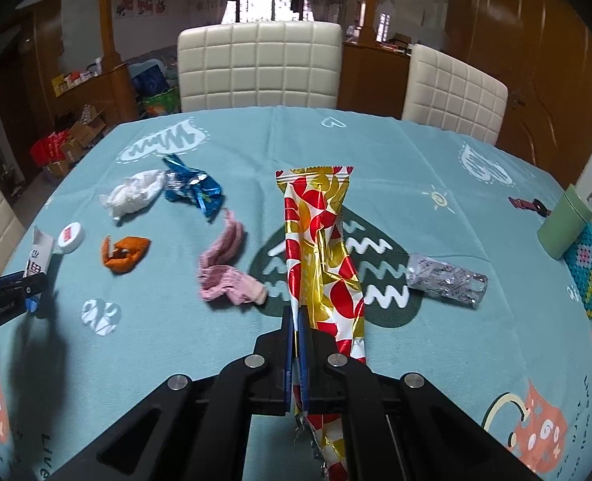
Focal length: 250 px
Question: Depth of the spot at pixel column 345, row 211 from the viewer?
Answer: 24.4 centimetres

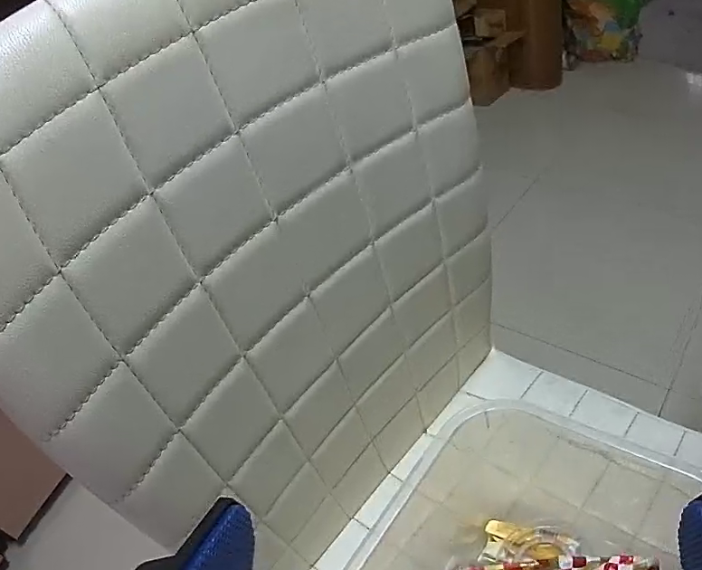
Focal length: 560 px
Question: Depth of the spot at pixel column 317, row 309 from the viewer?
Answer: 39.0 centimetres

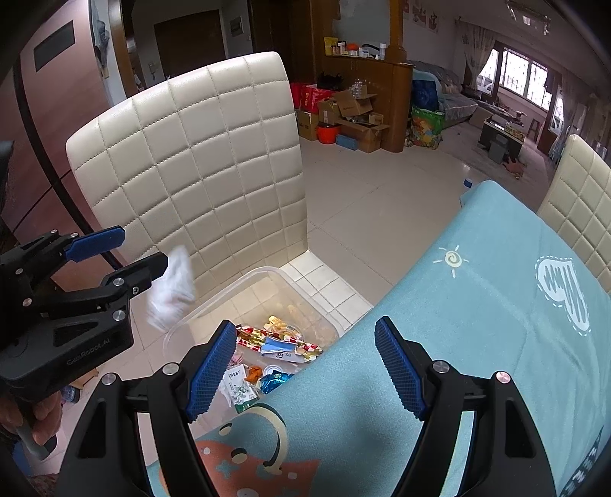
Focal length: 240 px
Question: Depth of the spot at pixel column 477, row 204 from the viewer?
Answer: 29.7 centimetres

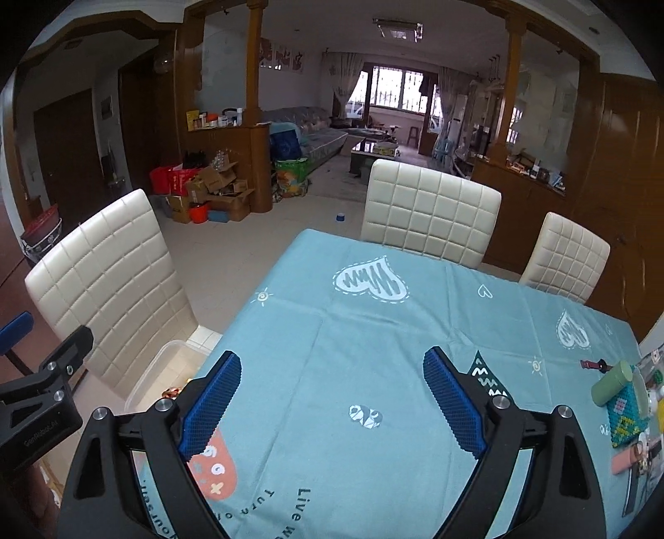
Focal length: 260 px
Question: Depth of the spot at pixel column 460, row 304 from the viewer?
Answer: 51.6 centimetres

